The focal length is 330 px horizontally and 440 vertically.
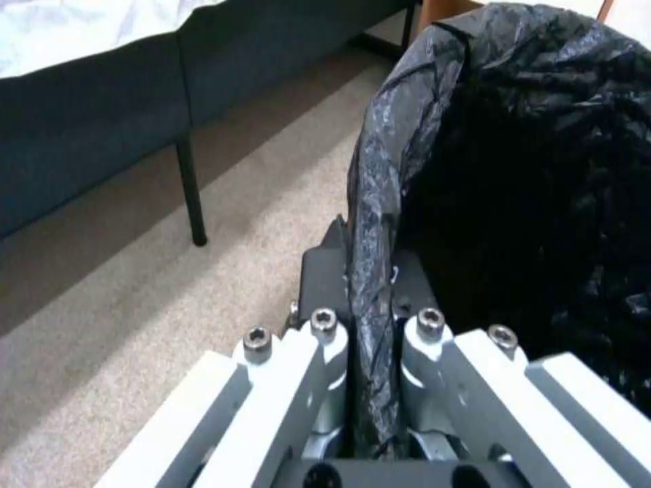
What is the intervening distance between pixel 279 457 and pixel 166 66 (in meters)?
0.483

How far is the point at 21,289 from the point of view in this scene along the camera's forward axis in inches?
22.01

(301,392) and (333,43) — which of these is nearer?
(301,392)

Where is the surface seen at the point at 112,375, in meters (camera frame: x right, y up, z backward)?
(-0.313, -0.147, -0.486)

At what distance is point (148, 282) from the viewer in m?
0.590

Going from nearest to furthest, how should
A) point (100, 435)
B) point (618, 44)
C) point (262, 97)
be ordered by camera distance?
point (618, 44), point (100, 435), point (262, 97)

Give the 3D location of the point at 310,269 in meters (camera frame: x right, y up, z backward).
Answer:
(-0.005, -0.007, -0.114)

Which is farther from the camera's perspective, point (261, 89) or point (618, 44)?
point (261, 89)

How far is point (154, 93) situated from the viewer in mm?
447

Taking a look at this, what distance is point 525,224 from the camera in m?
0.185

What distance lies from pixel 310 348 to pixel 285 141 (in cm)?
85.2

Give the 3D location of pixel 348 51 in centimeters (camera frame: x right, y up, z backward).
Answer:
(9.6, 58.0, -133.2)

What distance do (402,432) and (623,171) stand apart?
148 millimetres

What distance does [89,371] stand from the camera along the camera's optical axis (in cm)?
48.7

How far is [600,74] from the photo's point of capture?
0.142 m

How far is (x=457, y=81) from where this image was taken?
13.6 cm

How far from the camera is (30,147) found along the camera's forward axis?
347 millimetres

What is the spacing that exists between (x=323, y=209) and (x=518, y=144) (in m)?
0.591

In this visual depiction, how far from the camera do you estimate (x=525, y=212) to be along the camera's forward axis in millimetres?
182

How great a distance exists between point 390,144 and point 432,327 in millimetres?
49

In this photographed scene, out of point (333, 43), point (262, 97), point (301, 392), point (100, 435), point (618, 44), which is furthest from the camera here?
point (262, 97)

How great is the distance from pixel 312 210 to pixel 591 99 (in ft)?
2.011

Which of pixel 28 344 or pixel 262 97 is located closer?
pixel 28 344
